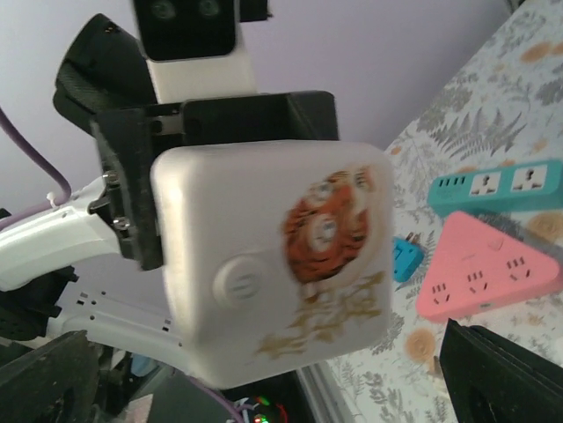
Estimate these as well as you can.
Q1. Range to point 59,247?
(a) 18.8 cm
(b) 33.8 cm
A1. (b) 33.8 cm

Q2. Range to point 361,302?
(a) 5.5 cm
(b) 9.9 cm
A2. (b) 9.9 cm

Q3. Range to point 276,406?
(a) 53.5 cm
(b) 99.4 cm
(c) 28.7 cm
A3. (a) 53.5 cm

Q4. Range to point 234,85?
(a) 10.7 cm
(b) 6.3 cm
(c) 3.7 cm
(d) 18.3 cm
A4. (d) 18.3 cm

